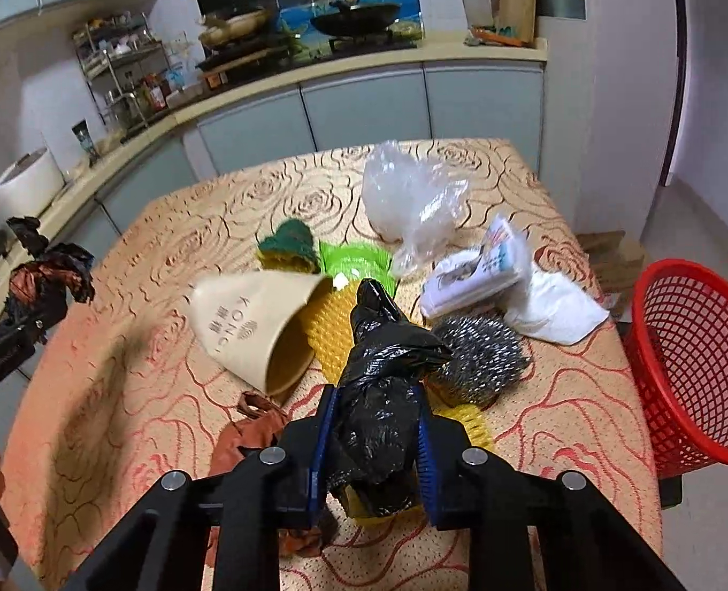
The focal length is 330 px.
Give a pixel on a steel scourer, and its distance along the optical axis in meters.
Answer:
(484, 359), 0.150 meters

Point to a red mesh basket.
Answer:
[709,359]

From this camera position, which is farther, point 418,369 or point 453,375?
point 453,375

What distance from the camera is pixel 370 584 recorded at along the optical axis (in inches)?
4.44

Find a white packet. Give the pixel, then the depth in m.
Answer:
(479, 274), 0.172 m

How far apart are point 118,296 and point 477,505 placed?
1.423 feet

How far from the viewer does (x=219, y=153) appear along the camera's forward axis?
0.96 m

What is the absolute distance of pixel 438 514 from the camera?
0.192 ft

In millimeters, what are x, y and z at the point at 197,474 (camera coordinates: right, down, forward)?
(-108, 112, 168)

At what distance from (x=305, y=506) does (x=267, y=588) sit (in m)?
0.02

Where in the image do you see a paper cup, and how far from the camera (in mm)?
(259,322), 199 mm

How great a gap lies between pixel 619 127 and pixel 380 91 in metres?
0.68

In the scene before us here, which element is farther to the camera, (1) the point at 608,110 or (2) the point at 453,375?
(1) the point at 608,110

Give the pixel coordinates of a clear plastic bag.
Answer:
[414, 199]

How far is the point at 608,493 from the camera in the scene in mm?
113

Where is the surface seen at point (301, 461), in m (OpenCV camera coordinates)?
(-0.016, 0.041, 0.074)

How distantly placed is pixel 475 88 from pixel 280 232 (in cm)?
86.9

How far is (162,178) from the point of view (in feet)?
2.70

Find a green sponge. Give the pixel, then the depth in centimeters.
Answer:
[291,247], 25.8 centimeters

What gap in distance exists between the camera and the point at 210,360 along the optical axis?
23.1cm

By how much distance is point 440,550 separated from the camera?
0.12 meters

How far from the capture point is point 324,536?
0.441 feet

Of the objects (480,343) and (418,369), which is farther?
(480,343)
